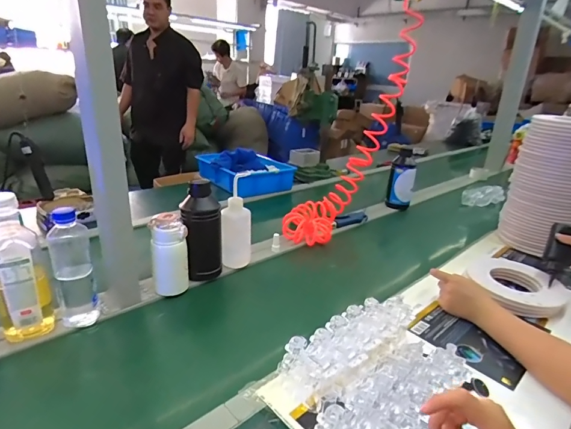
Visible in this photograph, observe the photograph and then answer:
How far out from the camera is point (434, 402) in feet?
1.162

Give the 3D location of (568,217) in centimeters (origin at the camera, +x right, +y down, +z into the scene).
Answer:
(79.9, 0.8, 103.4)

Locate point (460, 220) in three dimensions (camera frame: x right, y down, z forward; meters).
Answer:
(0.669, 0.024, 1.397)

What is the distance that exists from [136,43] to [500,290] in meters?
2.573

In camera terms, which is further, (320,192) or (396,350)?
(320,192)

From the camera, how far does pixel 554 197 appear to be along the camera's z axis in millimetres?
1025

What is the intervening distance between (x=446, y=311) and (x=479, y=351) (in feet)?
0.346

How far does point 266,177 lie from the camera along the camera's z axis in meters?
1.367

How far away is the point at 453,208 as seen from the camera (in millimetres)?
1415

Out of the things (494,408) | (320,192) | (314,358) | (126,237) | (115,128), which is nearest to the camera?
(494,408)

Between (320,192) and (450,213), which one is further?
(320,192)

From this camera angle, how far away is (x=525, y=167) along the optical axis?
41.18 inches

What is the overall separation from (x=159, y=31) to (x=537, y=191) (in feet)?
7.530

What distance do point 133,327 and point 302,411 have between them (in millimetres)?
360

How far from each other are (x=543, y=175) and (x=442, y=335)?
643mm

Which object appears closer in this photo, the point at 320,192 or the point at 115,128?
the point at 115,128

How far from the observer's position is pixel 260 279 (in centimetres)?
88.9

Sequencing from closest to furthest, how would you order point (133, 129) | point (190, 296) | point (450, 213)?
point (190, 296)
point (450, 213)
point (133, 129)

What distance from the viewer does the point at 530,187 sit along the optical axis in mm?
1048

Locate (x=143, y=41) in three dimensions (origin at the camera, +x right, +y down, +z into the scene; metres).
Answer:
(-0.951, -1.158, 2.435)

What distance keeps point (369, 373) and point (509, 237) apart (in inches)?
30.41

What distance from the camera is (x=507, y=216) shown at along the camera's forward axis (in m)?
1.111

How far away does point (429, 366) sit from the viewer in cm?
49.1
